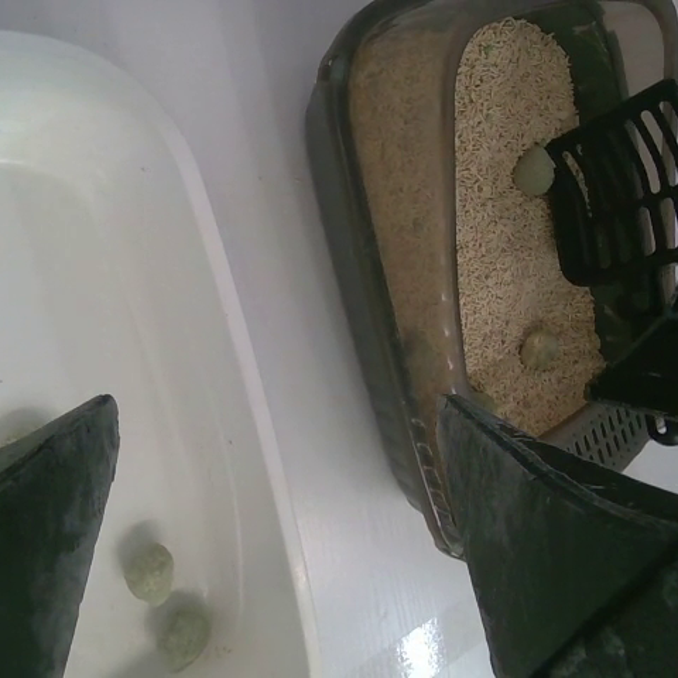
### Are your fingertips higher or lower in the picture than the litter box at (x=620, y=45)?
The fingertips are lower in the picture.

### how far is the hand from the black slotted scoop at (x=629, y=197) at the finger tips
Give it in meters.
Approximately 0.345 m.

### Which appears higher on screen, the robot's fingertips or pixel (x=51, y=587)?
The robot's fingertips are higher in the image.

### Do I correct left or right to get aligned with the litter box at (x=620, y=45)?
That's right.

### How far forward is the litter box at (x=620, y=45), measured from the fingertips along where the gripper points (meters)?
Around 0.313 m to go.

